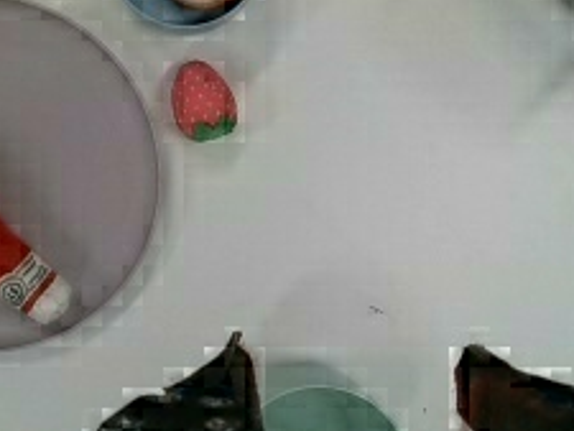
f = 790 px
What's the depth of the spot at <179, 149> in this frame?

57.3 centimetres

How far into the scene is the spot at <253, 146>, counting from the camera?

58.2 centimetres

What's the range from the camera to the spot at <565, 59>?

61.6 centimetres

Range to the spot at <552, 253>?

60.8 centimetres

